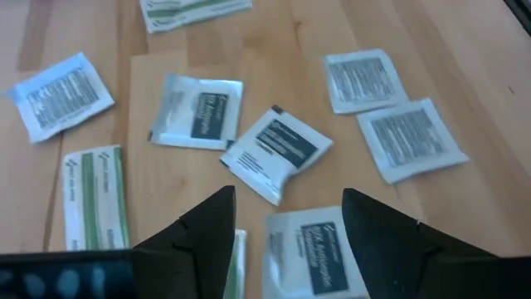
the green-and-white strip at x=94, y=197 horizontal side vs hand ... Left.
